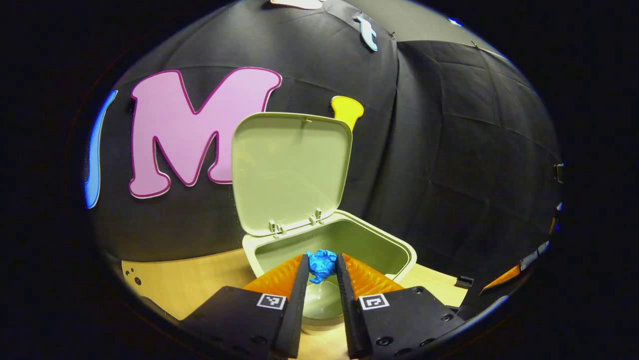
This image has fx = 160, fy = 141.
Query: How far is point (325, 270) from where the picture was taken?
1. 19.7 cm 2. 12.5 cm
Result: 2. 12.5 cm
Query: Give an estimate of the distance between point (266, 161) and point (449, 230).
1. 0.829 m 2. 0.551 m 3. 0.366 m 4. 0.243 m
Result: 1. 0.829 m
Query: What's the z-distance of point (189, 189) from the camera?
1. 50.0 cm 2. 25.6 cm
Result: 2. 25.6 cm
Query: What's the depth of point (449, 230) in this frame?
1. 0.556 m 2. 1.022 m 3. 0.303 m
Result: 1. 0.556 m
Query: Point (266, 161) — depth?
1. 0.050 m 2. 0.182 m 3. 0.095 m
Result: 2. 0.182 m
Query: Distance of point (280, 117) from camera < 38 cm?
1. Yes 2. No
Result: 1. Yes
